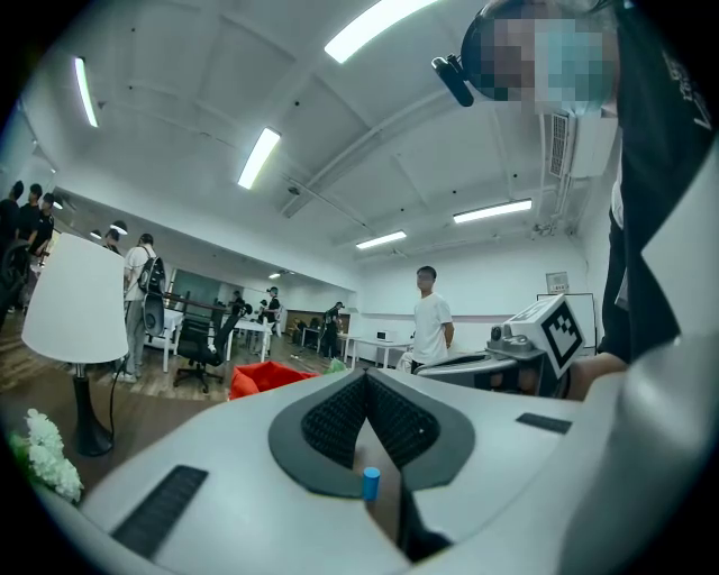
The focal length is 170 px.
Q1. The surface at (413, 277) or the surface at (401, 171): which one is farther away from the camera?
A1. The surface at (413, 277).

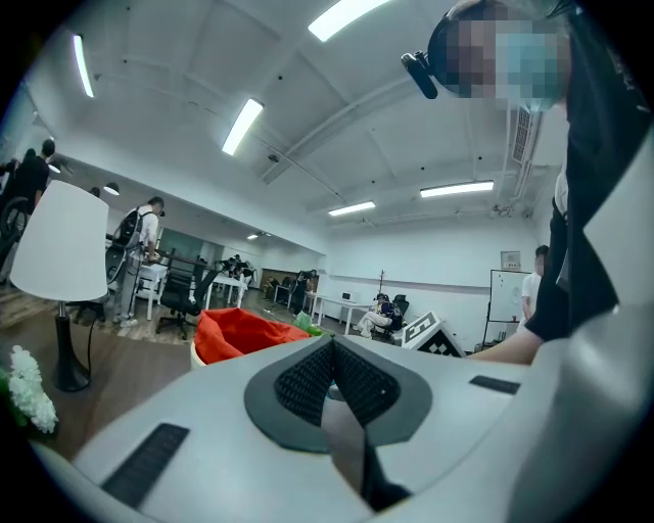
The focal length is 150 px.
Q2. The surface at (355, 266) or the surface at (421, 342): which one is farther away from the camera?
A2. The surface at (355, 266).

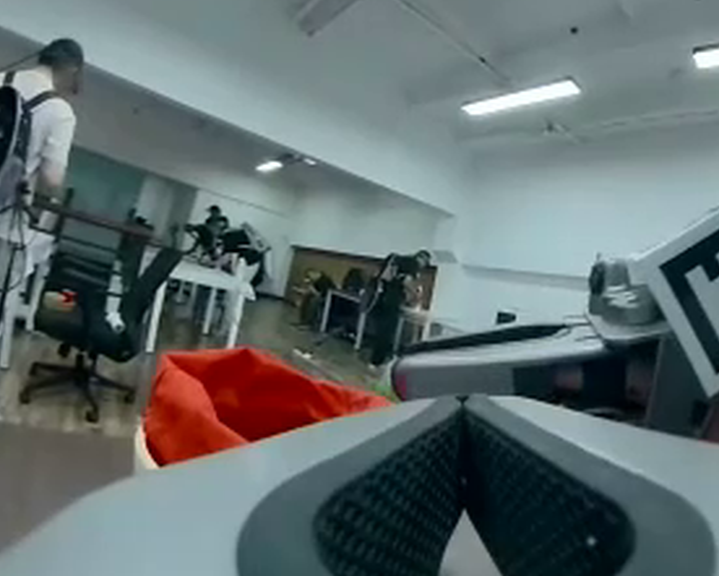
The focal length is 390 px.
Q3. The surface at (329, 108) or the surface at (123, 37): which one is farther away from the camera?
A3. The surface at (329, 108).

